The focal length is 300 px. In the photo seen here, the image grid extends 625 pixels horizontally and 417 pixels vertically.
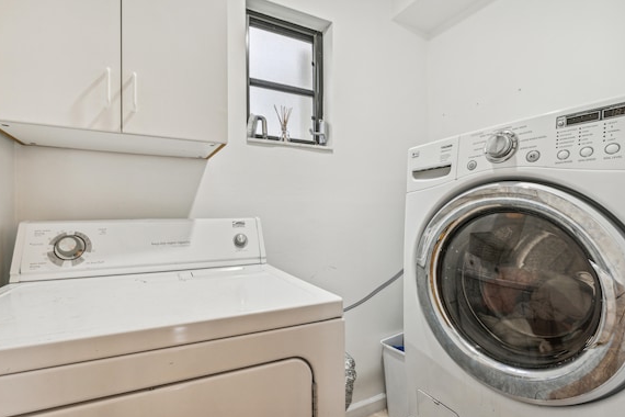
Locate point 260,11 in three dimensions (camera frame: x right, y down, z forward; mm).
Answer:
(-264, -987, 1541)

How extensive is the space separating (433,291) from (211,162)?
3.33 feet

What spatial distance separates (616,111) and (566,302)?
0.49 meters

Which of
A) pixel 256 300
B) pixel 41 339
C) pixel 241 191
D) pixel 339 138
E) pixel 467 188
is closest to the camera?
pixel 41 339

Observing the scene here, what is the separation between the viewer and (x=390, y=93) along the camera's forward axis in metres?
1.85

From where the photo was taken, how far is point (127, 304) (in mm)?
642

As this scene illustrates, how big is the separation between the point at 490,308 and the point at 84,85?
1.38 m

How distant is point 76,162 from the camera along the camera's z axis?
108 cm

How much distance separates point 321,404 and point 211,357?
0.27 metres

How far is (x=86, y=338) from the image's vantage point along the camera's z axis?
0.47 meters

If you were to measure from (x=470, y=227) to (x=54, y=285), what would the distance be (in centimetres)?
125

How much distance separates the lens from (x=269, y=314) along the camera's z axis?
599 mm

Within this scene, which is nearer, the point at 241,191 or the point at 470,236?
the point at 470,236

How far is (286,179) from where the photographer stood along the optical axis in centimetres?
149

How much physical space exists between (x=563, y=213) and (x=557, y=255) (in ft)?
0.47

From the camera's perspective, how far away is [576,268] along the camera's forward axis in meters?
0.80

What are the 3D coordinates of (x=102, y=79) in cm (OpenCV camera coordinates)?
(-59, -36, 84)

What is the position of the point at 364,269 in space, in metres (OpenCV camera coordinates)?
(0.29, 0.34, 1.69)

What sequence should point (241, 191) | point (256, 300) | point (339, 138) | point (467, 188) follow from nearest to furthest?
point (256, 300) < point (467, 188) < point (241, 191) < point (339, 138)

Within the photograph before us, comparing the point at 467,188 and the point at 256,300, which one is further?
the point at 467,188

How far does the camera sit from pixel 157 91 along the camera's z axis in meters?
0.91

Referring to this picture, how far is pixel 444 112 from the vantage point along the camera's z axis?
75.6 inches

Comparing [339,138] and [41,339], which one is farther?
[339,138]
